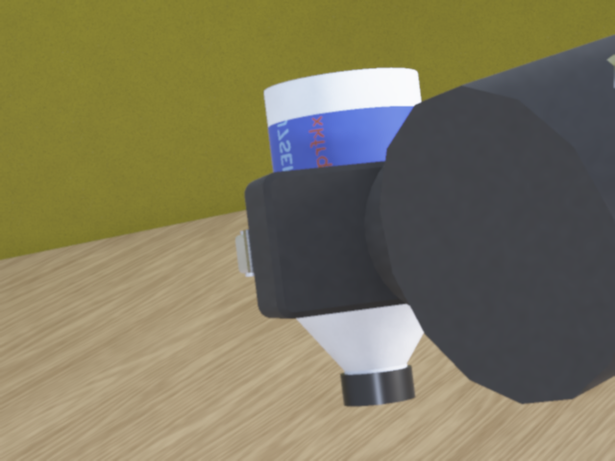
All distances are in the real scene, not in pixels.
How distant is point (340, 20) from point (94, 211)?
0.696 m

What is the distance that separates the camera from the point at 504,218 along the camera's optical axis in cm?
32.2

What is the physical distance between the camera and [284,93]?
54.8 cm

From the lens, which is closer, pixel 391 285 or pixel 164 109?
pixel 391 285

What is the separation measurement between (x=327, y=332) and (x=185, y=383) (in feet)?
6.101

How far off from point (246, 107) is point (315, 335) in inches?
99.40

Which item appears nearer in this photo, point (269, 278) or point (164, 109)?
point (269, 278)

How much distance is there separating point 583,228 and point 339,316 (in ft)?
0.803

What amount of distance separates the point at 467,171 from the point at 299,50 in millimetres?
2760

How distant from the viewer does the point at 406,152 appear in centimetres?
34.2

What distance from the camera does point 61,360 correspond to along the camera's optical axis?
98.48 inches

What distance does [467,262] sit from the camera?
337 millimetres

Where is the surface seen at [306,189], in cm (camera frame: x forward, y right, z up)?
(45.1, 0.0, 1.3)

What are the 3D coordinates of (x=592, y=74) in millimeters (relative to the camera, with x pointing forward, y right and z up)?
(321, 67, 37)

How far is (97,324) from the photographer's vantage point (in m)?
2.634

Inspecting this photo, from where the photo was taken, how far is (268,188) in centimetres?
44.9

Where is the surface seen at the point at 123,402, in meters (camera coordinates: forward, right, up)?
(2.335, -0.314, -0.295)

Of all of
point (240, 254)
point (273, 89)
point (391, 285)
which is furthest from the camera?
point (273, 89)

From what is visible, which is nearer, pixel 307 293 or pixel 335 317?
pixel 307 293

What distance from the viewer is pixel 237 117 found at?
3060 mm

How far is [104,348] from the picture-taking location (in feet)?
8.319

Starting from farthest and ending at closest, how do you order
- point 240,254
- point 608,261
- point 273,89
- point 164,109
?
point 164,109
point 273,89
point 240,254
point 608,261
